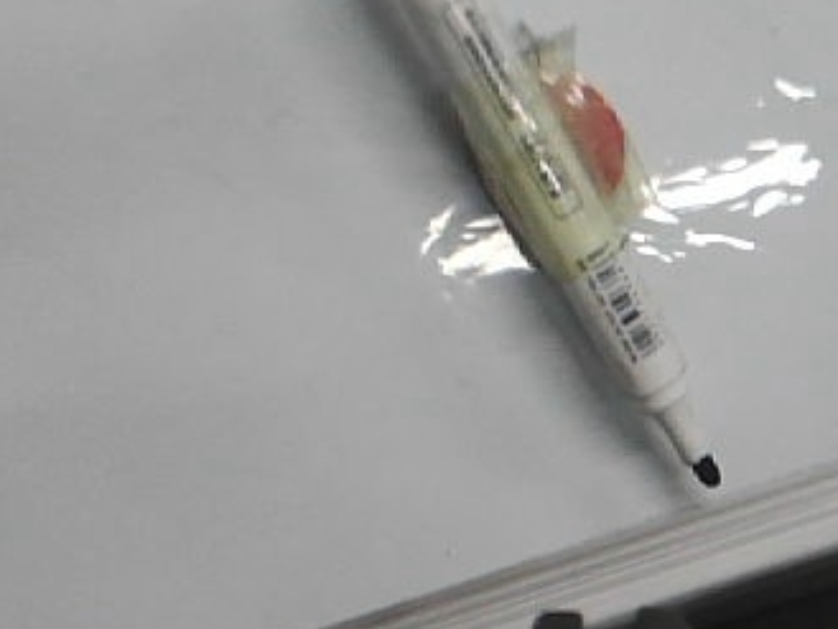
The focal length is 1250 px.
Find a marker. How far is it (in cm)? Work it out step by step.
Position in the image: (538, 182)
Endpoints: (492, 194), (575, 148)
Size in the image = √((575 - 492)² + (194 - 148)²) = 95 px
Real size ≈ 1.8 cm
Depth = focal length · real size / size in the image = 1250 · 1.8 / 95 = 23.7 cm
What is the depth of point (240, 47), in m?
0.245
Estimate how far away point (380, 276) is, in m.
0.255
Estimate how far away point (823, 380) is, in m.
0.276
